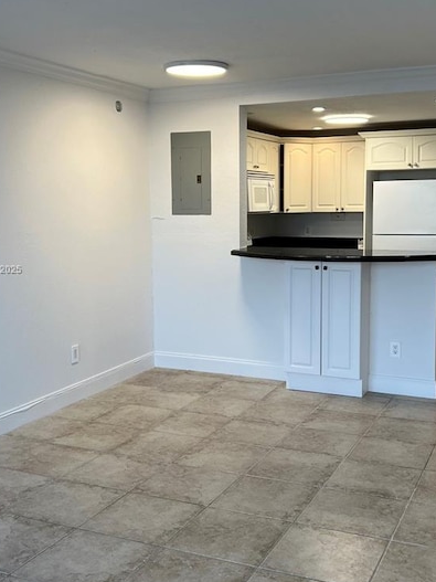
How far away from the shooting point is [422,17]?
317cm

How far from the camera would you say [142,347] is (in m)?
5.56

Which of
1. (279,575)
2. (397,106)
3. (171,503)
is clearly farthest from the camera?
(397,106)

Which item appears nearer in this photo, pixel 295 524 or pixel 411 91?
pixel 295 524

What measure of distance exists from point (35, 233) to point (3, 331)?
2.17 feet

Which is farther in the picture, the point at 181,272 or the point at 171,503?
the point at 181,272

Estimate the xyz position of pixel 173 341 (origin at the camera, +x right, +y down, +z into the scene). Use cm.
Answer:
(-37, 42, 563)

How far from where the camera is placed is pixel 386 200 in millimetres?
6268

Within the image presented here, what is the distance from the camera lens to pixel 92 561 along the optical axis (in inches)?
104

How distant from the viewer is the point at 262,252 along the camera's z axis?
4.95 metres

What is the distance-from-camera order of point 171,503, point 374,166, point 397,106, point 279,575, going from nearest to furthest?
point 279,575, point 171,503, point 397,106, point 374,166

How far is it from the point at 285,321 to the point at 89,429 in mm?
1651

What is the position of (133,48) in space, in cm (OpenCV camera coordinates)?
(-48, -138, 379)

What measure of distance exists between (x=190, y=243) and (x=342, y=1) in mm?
2765

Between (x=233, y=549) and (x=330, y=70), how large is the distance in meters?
3.13

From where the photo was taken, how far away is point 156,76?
184 inches

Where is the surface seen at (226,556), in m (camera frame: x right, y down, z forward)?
(0.04, 1.04, 2.68)

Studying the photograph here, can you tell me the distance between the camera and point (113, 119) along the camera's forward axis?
16.3 ft

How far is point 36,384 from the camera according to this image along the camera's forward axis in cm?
442

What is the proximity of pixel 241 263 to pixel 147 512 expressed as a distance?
100 inches

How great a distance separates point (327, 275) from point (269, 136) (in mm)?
2379

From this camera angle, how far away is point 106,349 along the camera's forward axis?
5.09 m

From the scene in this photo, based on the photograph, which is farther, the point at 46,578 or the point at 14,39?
the point at 14,39
